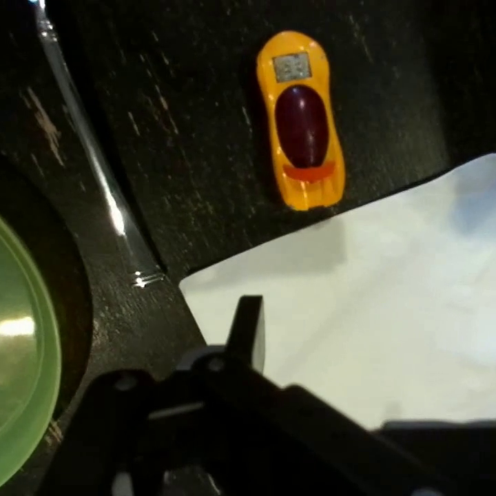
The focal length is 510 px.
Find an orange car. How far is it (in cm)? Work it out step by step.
Position in the image: (302, 124)
Endpoints: (286, 31), (316, 206)
Apparent size = sqrt((316 - 286)**2 + (206 - 31)**2) = 178 px
Real size ~ 7.3 cm
Depth = focal length * real size / apparent size = 510 * 7.3 / 178 = 20.9 cm
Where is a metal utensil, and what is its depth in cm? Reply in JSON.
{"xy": [99, 165], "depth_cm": 22.2}
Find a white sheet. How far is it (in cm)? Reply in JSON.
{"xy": [406, 304], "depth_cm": 25.4}
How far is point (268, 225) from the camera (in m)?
0.237
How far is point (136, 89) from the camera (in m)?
0.216
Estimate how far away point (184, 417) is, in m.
0.113
